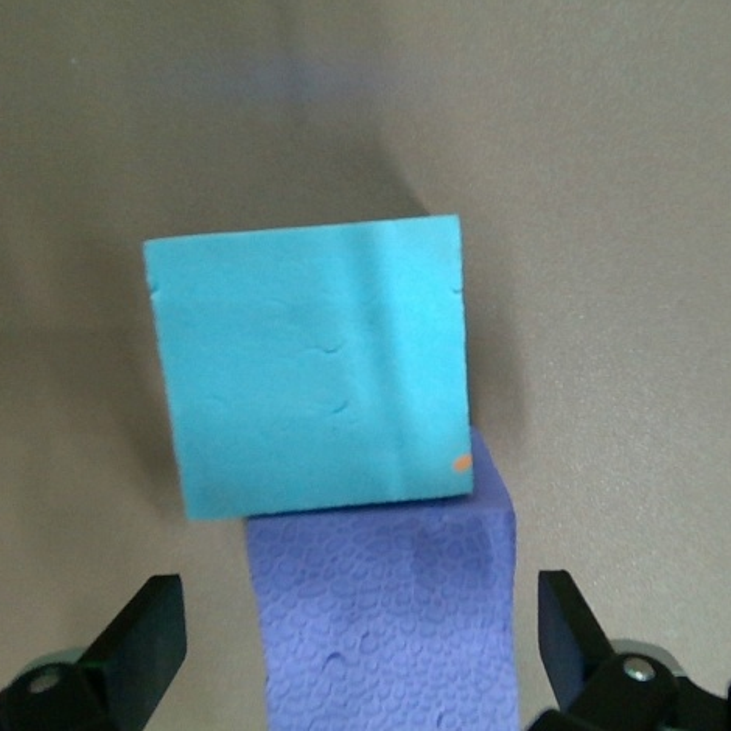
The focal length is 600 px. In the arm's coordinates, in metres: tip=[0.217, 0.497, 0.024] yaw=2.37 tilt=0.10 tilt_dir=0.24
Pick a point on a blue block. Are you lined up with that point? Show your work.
Blue block: at (313, 366)
Where the gripper would land: (362, 579)
Gap right in the picture ≈ -0.004 m
Gap up in the picture ≈ 0.066 m
Picture right, in the arm's axes = (cos(yaw), sin(yaw)) = (cos(2.37), sin(2.37)) = (-0.717, 0.697)
Picture up, in the arm's axes = (-sin(yaw), cos(yaw)) = (-0.697, -0.717)
Move = gap right × picture right + gap up × picture up = -0.004 × (-0.717, 0.697) + 0.066 × (-0.697, -0.717) = (-0.043, -0.050) m
Target = tip + move = (0.217, 0.497) + (-0.043, -0.050) = (0.174, 0.447) m
Length of the move = √((-0.043)² + (-0.050)²) = 0.066 m
Lined up (within 0.02 m)? 0.066 ≥ 0.02, so no
